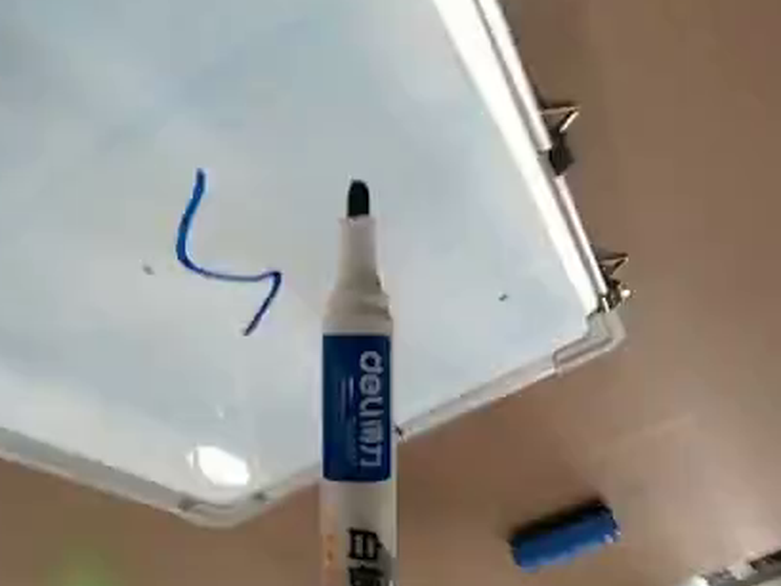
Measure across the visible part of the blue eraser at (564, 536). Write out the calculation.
Physical size ≈ 10.7 cm
Edge pixels: (512, 555), (613, 519)
Apparent size = √((613 − 512)² + (555 − 519)²) = 107 px
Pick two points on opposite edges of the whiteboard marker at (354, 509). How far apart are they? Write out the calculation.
Physical size ≈ 1.4 cm
Edge pixels: (321, 509), (394, 509)
Apparent size = 394 − 321 = 73 px
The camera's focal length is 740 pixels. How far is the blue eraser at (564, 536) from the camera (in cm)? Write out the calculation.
Distance = focal length × physical size / apparent size = 740 × 10.7 / 107 = 74.0 cm
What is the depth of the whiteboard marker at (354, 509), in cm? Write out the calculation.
Distance = focal length × physical size / apparent size = 740 × 1.4 / 73 = 14.2 cm
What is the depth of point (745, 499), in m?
0.879
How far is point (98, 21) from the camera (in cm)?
20.0
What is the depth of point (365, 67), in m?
0.239
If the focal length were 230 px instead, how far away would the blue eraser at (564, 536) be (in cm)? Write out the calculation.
Distance = focal length × physical size / apparent size = 230 × 10.7 / 107 = 23.0 cm
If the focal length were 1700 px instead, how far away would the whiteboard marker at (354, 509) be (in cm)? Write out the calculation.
Distance = focal length × physical size / apparent size = 1700 × 1.4 / 73 = 32.6 cm
